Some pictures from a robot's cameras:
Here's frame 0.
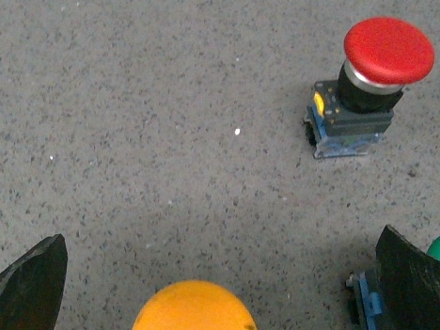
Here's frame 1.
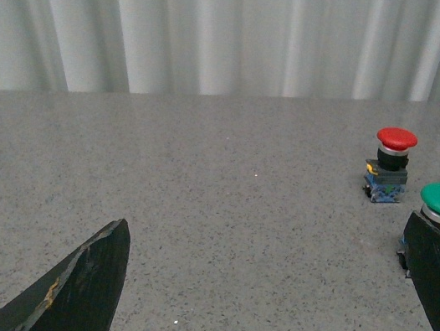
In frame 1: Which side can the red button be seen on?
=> right
